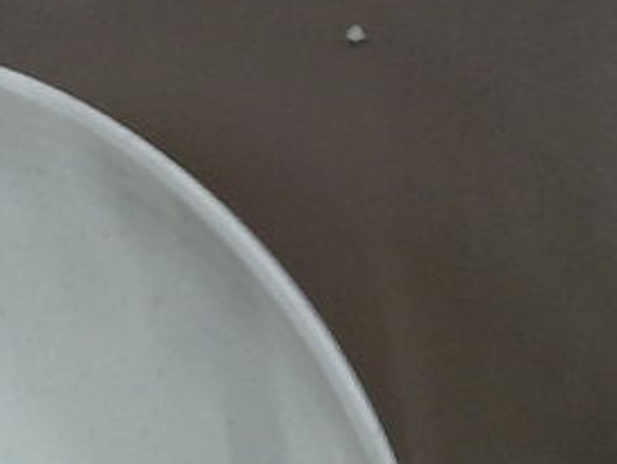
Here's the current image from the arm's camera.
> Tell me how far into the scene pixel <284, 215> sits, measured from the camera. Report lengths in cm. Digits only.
17.9
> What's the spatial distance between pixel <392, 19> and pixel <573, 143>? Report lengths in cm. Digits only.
3.5
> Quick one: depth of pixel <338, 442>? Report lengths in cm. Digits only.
18.2
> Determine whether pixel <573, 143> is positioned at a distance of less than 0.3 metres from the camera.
Yes
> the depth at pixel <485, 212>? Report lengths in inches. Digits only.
6.6
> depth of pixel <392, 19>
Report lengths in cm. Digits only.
16.6
